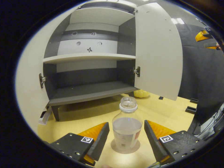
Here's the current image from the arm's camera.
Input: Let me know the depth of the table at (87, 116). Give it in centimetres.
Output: 40.1 cm
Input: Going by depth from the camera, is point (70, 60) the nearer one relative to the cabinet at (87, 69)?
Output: yes
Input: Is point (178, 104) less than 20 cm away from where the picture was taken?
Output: no
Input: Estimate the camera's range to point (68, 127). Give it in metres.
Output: 0.291 m
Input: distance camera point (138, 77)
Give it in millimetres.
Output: 412 mm
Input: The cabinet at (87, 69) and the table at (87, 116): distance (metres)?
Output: 0.379 m
